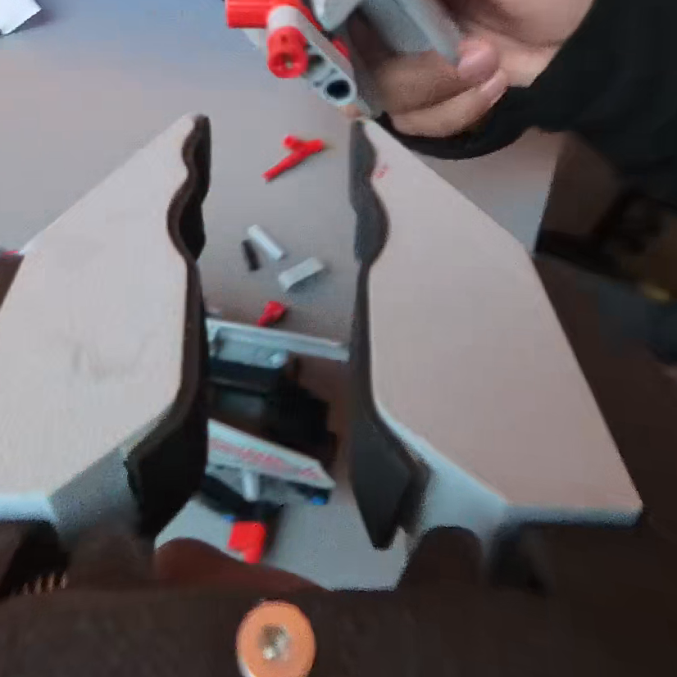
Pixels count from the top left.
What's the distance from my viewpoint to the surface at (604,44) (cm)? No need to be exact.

Looks like 25 centimeters.

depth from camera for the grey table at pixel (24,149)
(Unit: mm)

Somewhere near 334 millimeters.

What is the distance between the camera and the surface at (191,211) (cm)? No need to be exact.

Estimated at 10 centimeters.

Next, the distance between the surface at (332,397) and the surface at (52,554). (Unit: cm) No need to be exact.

23 centimeters

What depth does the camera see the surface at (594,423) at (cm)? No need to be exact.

About 8 centimeters from the camera.

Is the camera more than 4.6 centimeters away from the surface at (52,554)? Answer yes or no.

yes

